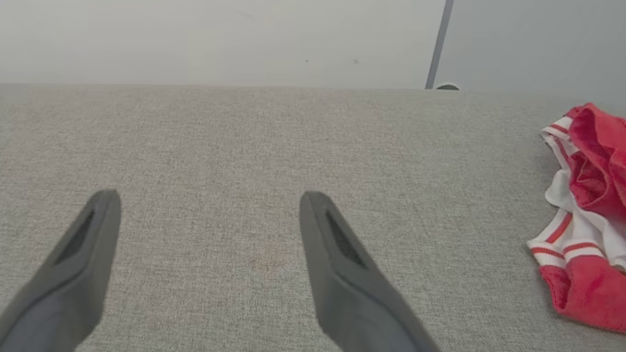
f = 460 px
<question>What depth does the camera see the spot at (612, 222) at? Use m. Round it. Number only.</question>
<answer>0.27</answer>
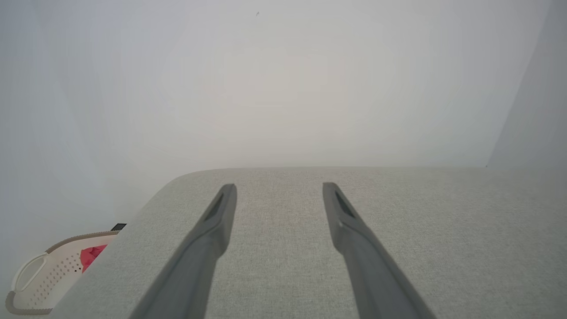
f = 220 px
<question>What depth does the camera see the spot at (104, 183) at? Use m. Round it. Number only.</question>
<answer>0.79</answer>
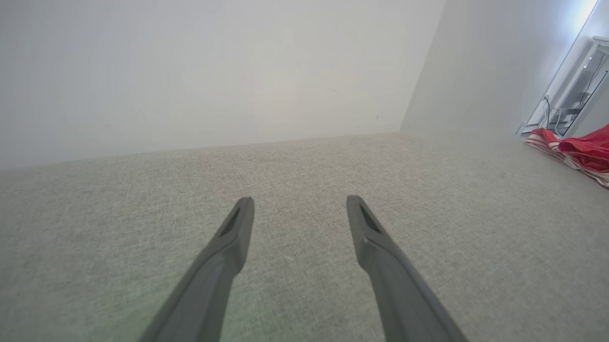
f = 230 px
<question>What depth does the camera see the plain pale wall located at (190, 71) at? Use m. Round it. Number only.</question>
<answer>0.37</answer>
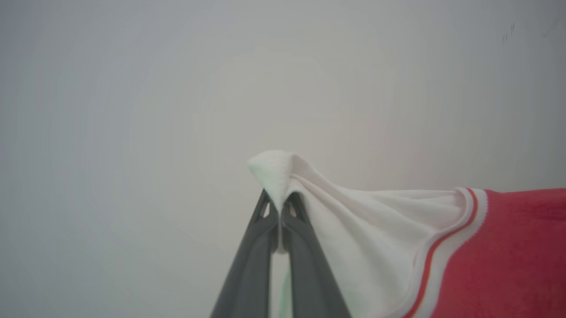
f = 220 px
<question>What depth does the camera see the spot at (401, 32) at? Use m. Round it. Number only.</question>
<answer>0.25</answer>
